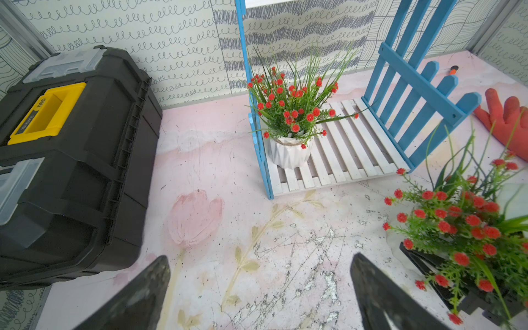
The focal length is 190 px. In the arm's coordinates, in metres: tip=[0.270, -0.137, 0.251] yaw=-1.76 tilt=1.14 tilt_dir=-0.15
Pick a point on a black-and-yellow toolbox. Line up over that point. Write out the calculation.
Black-and-yellow toolbox: at (71, 159)
Going straight down, the gripper lands at: (273, 299)
Offset right in the image ~ -0.253 m
Offset up in the image ~ 0.132 m
Image right, in the arm's axes = (cos(yaw), sin(yaw)) = (cos(-1.76), sin(-1.76)) = (-0.188, -0.982)
Image up, in the arm's axes = (-sin(yaw), cos(yaw)) = (0.982, -0.188)
Move = offset right * image right + offset up * image up = -0.253 * (-0.188, -0.982) + 0.132 * (0.982, -0.188) = (0.177, 0.224) m
New position = tip + move = (0.270, -0.137) + (0.177, 0.224) = (0.447, 0.087) m
Distance to move = sqrt(0.177**2 + 0.224**2) = 0.285 m
Already lined up (within 0.02 m)? 0.285 >= 0.02, so no
